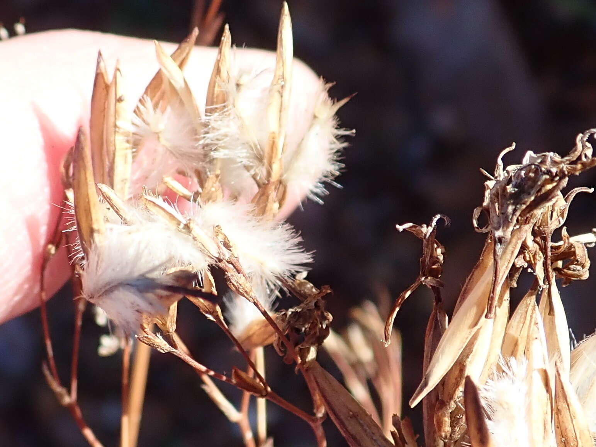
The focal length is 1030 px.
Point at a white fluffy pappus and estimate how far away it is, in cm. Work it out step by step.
Location: (253, 134)
Edge pixels: (213, 113), (341, 166)
Apparent size = √((341 − 213)² + (166 − 113)²) = 139 px
Actual size ≈ 1.1 cm
Distance = focal length × actual size / apparent size = 1030 × 1.1 / 139 = 8.2 cm
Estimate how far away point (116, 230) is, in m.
0.073
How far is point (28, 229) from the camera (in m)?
0.106
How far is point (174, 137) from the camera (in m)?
0.084
